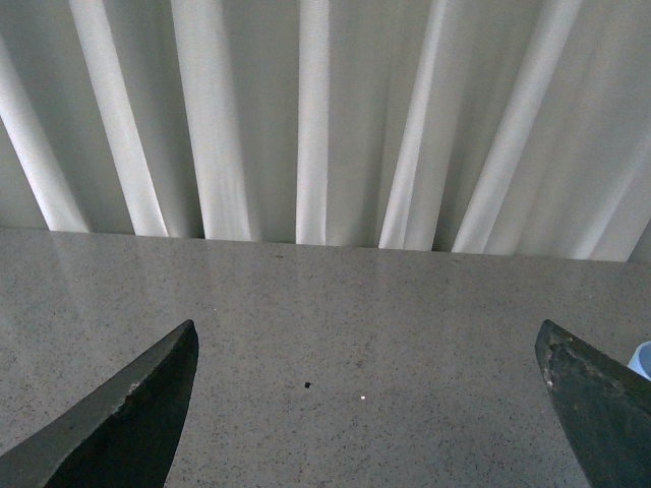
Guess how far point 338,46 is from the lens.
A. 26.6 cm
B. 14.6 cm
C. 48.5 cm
C
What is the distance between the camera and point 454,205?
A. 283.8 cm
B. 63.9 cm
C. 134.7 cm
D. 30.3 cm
B
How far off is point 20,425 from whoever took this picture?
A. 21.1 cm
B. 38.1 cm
B
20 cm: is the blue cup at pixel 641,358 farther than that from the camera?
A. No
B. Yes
B
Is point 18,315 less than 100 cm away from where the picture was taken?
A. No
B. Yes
B
